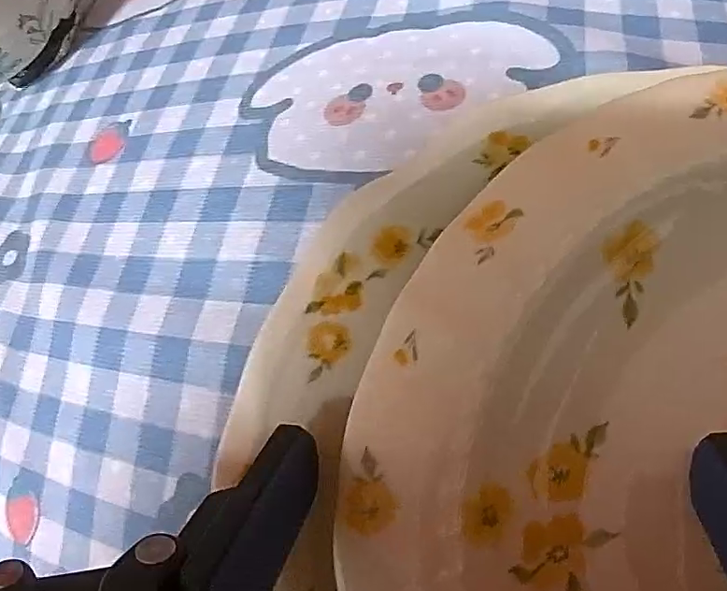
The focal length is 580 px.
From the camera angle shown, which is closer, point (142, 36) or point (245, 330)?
point (245, 330)

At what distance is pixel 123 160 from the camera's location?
235 mm

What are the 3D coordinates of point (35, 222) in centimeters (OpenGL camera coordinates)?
(-15.9, 3.2, -24.1)

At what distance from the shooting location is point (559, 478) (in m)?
0.108

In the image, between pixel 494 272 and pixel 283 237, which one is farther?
pixel 283 237

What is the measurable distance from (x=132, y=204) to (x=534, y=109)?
163mm

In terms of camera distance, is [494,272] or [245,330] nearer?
[494,272]

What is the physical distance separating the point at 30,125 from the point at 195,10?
0.378ft

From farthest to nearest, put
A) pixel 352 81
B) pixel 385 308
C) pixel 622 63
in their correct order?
pixel 352 81
pixel 622 63
pixel 385 308

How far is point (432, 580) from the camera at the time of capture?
0.303 feet

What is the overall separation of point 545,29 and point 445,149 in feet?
0.318

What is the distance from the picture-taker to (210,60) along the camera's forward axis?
0.246m

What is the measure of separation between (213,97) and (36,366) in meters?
0.132

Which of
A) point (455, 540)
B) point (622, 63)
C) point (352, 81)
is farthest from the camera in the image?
point (352, 81)

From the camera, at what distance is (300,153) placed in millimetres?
202

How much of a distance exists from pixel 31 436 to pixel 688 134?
236 millimetres

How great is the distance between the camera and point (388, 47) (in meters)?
0.213

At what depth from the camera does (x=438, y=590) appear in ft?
0.300

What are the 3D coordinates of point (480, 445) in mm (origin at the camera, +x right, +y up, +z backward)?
(21, -28, -101)

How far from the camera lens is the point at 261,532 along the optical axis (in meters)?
0.089

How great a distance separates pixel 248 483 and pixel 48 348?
153 mm

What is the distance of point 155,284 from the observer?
0.199 m

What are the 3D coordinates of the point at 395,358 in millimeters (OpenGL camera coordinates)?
(6, -12, -108)
